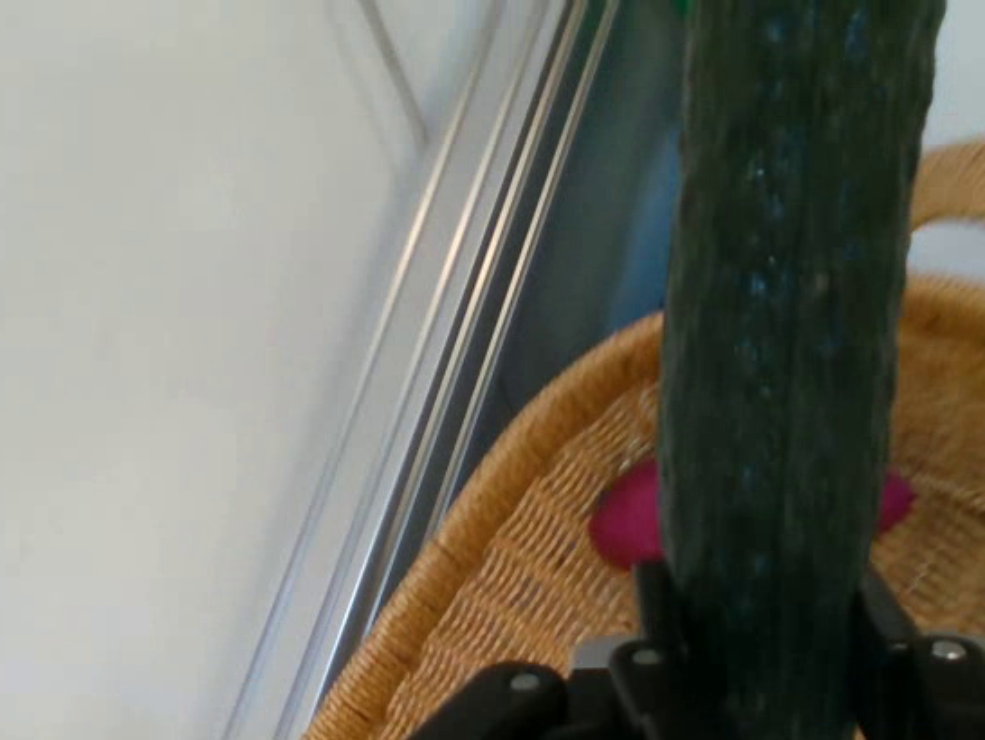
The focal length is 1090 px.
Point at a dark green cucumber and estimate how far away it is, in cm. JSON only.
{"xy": [809, 91], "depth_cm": 13.2}
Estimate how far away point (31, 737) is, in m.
0.455
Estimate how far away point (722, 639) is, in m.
0.158
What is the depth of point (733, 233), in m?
0.141
